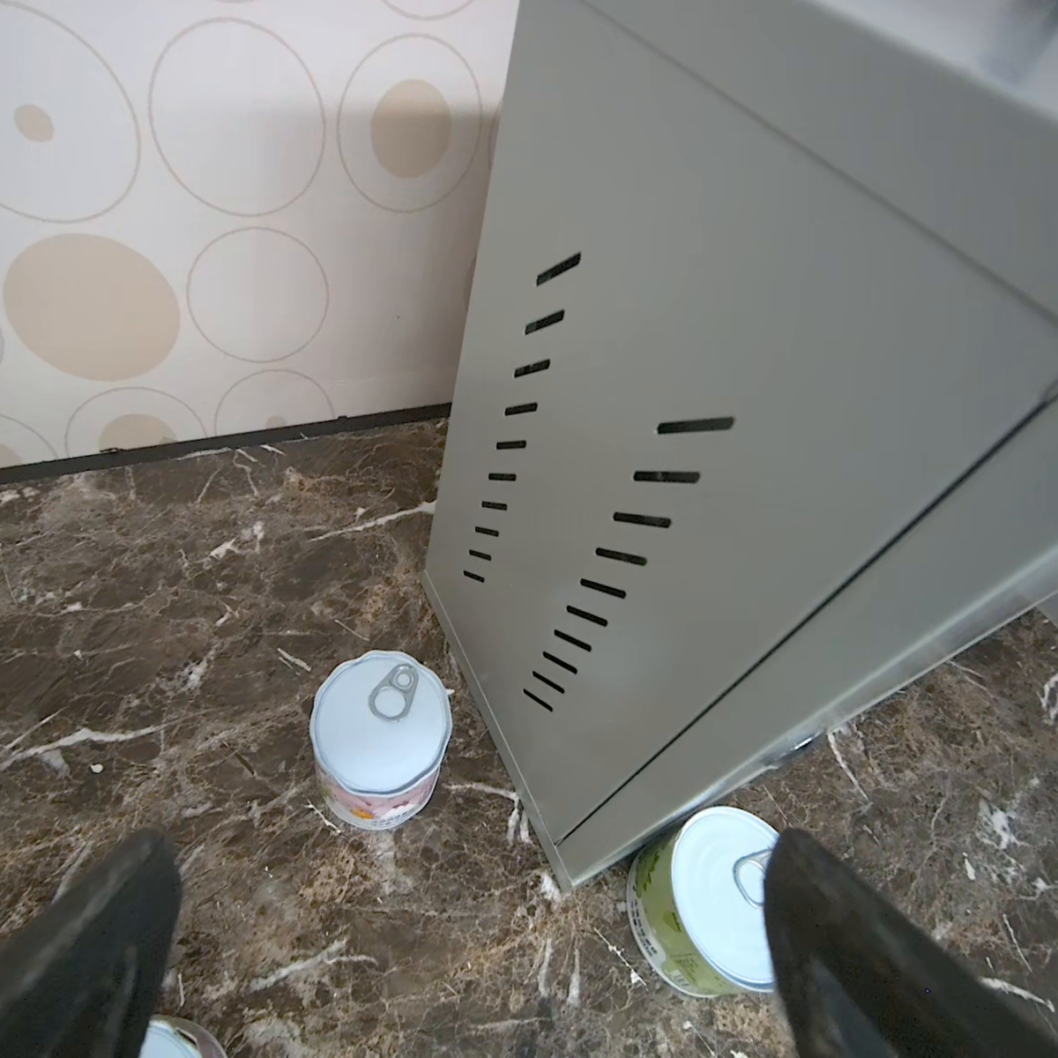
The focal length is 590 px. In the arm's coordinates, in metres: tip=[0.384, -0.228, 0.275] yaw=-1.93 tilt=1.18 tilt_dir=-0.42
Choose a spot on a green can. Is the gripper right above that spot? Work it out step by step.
Green can: pixel (702, 906)
Going straight down, the gripper lands at: (378, 1012)
Offset right in the picture ≈ 0.150 m
Offset up in the picture ≈ 0.034 m
Picture right, in the arm's axes = (cos(yaw), sin(yaw)) = (cos(-1.93), sin(-1.93)) = (-0.352, -0.936)
Picture up, in the arm's axes = (-sin(yaw), cos(yaw)) = (0.936, -0.352)
Move = offset right · picture right + offset up · picture up = 0.150 · (-0.352, -0.936) + 0.034 · (0.936, -0.352) = (-0.021, -0.152) m
Goal = tip + move = (0.384, -0.228) + (-0.021, -0.152) = (0.363, -0.380) m
Length of the move = √((-0.021)² + (-0.152)²) = 0.153 m
Lined up (within 0.02 m)? 0.153 ≥ 0.02, so no
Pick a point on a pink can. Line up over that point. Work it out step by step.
Pink can: pixel (380, 741)
Going straight down, the gripper lands at: (378, 1012)
Offset right in the picture ≈ -0.012 m
Offset up in the picture ≈ 0.100 m
Picture right, in the arm's axes = (cos(yaw), sin(yaw)) = (cos(-1.93), sin(-1.93)) = (-0.352, -0.936)
Picture up, in the arm's axes = (-sin(yaw), cos(yaw)) = (0.936, -0.352)
Move = offset right · picture right + offset up · picture up = -0.012 · (-0.352, -0.936) + 0.100 · (0.936, -0.352) = (0.098, -0.024) m
Goal = tip + move = (0.384, -0.228) + (0.098, -0.024) = (0.482, -0.252) m
Length of the move = √(0.098² + (-0.024)²) = 0.101 m
Lined up before moving (within 0.02 m)? 0.101 ≥ 0.02, so no
